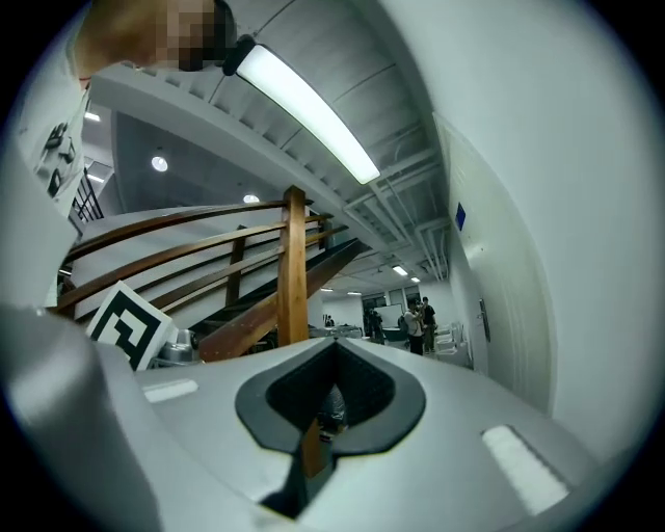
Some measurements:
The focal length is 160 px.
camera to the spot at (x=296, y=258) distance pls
41.7 in.
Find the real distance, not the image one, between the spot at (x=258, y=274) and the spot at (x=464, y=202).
98.4 in.
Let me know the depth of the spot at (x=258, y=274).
86.5 in.
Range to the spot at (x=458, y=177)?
28.9 in.
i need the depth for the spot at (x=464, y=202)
31.3 in.
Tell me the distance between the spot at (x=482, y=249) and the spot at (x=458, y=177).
18.3 in.
